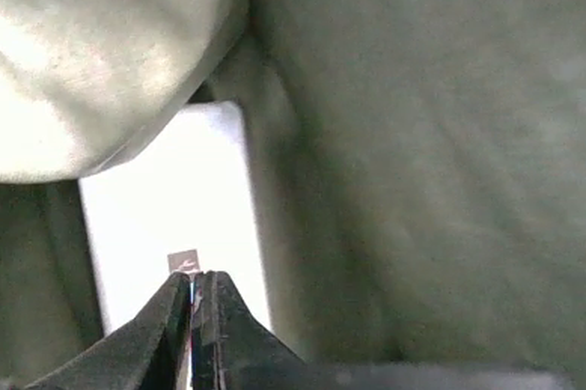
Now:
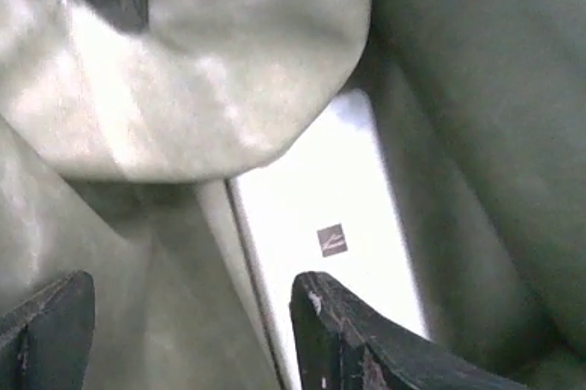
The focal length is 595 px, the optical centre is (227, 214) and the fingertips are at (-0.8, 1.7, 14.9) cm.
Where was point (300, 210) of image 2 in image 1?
[152, 227]
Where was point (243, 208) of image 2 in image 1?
[87, 218]
